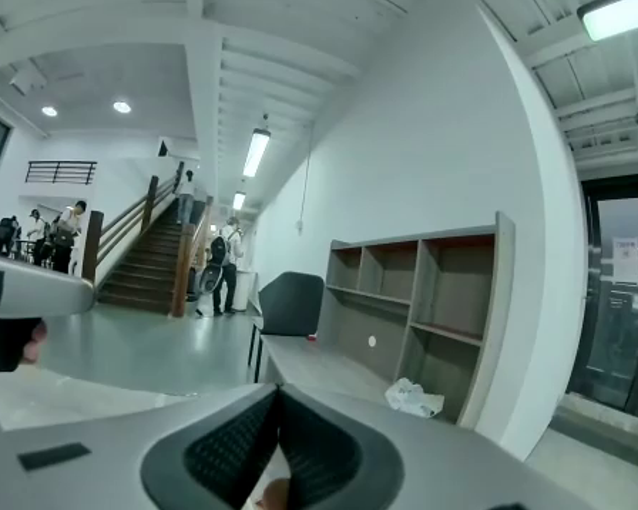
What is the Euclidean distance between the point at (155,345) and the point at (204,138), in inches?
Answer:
Just about 100.6 inches.
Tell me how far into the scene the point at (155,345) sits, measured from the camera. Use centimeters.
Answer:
142.6 centimeters from the camera.
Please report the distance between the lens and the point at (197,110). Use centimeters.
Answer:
It's 189.0 centimeters away.
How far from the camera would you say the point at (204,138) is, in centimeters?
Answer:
That's 243.9 centimeters.
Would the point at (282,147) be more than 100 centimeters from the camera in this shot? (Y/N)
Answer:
Y.
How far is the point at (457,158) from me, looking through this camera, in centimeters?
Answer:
It's about 73.3 centimeters away.
